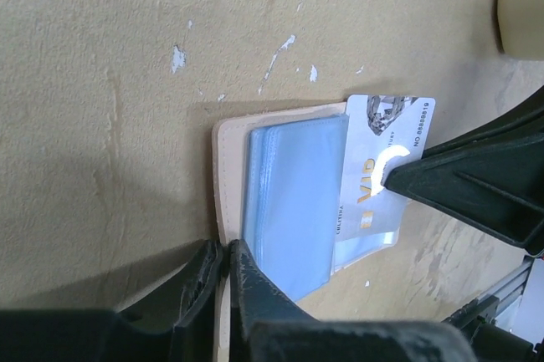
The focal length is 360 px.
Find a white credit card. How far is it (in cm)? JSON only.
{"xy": [389, 119], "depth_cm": 19.9}
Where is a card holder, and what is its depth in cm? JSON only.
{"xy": [295, 150], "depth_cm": 16.0}
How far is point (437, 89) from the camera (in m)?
0.25
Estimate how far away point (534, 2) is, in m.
0.25
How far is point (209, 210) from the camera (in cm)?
14.9
